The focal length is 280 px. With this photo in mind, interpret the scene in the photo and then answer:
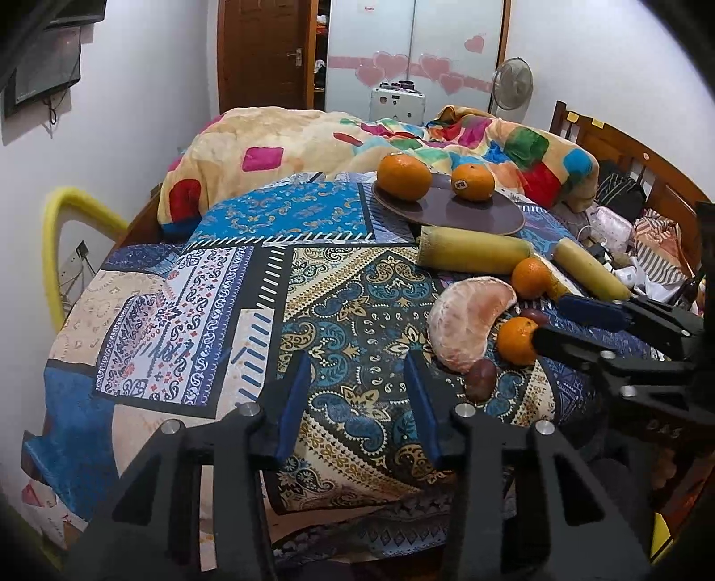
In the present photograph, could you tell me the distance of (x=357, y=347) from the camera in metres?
0.170

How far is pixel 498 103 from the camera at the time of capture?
1368 mm

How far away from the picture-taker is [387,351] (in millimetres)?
169

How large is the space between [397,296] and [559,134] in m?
1.862

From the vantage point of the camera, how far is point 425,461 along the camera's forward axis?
0.122m

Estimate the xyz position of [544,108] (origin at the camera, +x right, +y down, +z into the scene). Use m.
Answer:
(1.266, -1.220, 1.234)

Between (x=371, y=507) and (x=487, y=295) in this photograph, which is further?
(x=487, y=295)

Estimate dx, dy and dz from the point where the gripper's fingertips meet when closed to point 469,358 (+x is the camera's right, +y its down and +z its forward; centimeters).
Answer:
(6.9, 0.8, 2.6)

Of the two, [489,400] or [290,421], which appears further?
[489,400]

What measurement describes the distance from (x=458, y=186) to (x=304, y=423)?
1.074 feet

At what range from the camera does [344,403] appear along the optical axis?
0.455ft

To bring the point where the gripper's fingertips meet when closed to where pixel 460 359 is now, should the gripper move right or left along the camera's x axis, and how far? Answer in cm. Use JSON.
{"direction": "right", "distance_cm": 6.2}

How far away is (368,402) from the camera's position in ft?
0.458

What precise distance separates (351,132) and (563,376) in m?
0.794

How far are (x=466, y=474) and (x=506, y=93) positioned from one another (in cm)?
203.7

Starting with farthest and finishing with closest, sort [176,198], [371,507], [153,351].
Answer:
[176,198]
[153,351]
[371,507]

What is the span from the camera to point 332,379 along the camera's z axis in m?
0.151

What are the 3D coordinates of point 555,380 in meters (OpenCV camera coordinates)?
(0.135, 0.063, 0.145)

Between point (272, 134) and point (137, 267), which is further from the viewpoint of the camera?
point (272, 134)

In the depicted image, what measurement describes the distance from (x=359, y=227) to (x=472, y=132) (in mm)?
865

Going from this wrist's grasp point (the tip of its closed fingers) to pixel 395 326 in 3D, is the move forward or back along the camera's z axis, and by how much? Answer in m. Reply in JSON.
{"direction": "forward", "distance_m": 0.054}

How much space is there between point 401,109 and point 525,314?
5.785ft

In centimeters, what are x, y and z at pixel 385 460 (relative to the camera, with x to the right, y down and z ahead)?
(1.4, 8.8, 12.1)

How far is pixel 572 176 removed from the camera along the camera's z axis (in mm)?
533

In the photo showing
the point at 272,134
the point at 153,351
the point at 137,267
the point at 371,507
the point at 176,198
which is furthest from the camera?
the point at 272,134

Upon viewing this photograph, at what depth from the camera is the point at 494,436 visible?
62 millimetres

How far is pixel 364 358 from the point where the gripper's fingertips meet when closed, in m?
0.035
